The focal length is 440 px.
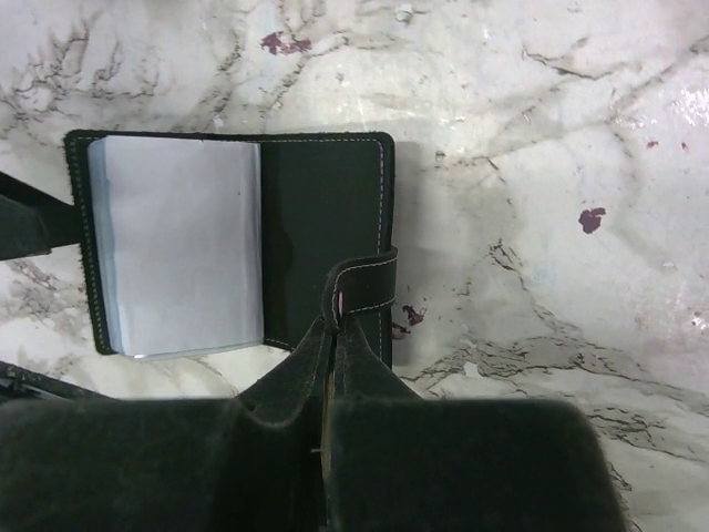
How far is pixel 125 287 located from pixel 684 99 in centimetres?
21.6

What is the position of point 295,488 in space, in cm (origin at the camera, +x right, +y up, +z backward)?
(-0.8, -2.9, -5.7)

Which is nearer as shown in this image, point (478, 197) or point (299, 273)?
point (478, 197)

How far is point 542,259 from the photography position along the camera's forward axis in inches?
6.49

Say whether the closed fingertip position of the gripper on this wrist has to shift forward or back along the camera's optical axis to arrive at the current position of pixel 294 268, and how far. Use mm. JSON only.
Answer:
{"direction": "forward", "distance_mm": 49}

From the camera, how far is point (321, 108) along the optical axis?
0.619 ft

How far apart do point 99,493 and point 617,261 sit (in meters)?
0.168

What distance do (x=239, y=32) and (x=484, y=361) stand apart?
18.3 cm

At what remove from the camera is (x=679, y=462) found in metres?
0.159

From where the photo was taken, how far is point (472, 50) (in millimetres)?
160

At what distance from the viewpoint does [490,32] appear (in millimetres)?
156

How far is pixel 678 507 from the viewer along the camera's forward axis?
0.163m

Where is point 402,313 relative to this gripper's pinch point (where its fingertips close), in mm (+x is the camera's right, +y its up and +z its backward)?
(26, 0, -43)

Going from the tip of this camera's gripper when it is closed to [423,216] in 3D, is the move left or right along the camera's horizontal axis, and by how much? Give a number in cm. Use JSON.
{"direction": "right", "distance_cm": 3.3}

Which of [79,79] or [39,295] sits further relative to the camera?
[39,295]

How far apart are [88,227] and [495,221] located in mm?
169

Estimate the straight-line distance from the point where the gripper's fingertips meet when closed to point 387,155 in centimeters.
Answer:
6.4

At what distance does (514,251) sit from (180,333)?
148mm

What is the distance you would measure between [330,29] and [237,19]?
48 millimetres

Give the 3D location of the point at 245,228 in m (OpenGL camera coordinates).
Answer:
(-0.051, 0.018, -0.198)

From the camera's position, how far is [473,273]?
17.6cm

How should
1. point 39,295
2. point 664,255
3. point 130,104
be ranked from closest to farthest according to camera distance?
1. point 664,255
2. point 130,104
3. point 39,295

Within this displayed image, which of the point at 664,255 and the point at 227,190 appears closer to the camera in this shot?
the point at 664,255

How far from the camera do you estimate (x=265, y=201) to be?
19.8cm

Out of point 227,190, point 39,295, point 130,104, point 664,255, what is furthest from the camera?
point 39,295

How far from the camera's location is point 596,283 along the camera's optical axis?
159mm

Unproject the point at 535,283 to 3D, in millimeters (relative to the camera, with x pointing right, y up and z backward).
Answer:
(69, -5, -167)
